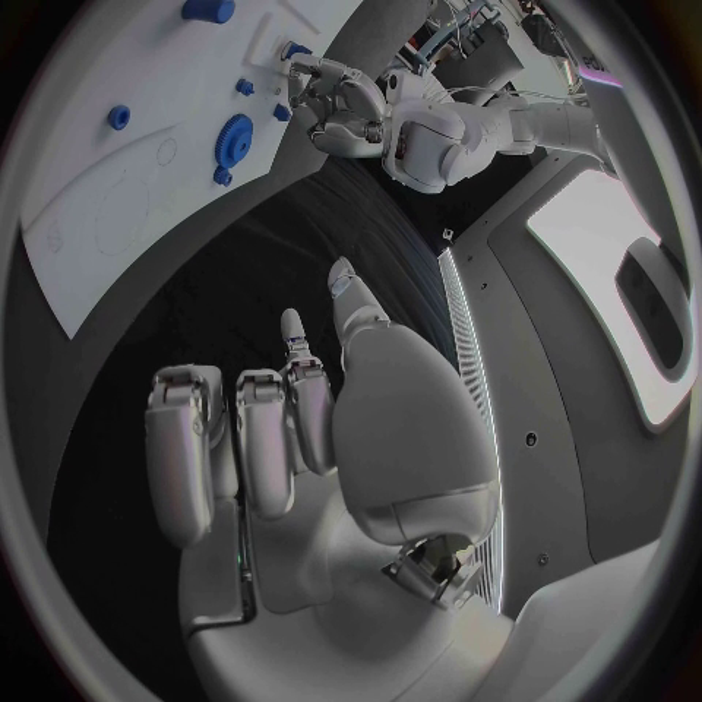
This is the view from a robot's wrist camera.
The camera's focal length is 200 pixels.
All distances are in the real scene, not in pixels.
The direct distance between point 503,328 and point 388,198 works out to 2.03 m.
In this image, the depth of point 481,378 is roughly 1.38 m.
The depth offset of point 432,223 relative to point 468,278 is 0.45 m.
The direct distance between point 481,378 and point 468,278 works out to 1.18 m.
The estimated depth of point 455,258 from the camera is 2.47 m.
